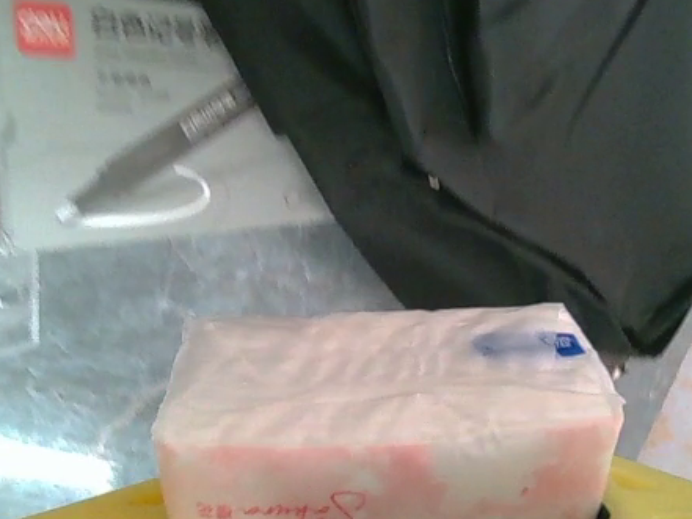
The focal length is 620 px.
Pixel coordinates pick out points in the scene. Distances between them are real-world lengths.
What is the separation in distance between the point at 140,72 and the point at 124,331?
0.378 feet

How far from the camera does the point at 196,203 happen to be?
23.8 centimetres

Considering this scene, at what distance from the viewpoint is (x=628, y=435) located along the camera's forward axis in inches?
25.68

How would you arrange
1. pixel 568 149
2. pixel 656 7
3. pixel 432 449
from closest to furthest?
pixel 432 449
pixel 568 149
pixel 656 7

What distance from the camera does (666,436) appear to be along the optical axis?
0.74m

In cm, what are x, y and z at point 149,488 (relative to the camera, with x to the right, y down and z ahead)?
(-2.6, 3.0, 8.3)

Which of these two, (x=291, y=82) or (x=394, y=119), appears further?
(x=291, y=82)

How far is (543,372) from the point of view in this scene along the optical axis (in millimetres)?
70

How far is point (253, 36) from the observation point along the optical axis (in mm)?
213

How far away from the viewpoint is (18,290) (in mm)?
240

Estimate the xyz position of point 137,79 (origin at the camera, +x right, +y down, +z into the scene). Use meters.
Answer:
(-0.070, -0.061, 0.211)

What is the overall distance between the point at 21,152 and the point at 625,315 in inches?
11.00

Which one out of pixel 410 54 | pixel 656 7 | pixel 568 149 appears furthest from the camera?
pixel 656 7

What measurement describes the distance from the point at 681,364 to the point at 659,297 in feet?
1.71

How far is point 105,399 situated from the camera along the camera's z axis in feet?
0.90

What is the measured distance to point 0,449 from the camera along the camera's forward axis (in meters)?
0.25

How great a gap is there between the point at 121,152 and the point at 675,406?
2.501ft

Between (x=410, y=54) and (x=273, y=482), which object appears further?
(x=410, y=54)

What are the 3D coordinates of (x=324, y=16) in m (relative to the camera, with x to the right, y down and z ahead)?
(-0.007, -0.077, 0.195)

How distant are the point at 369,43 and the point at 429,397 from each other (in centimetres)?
13.7

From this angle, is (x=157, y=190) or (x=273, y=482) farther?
(x=157, y=190)

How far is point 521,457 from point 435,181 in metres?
0.16

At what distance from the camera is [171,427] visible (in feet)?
0.21
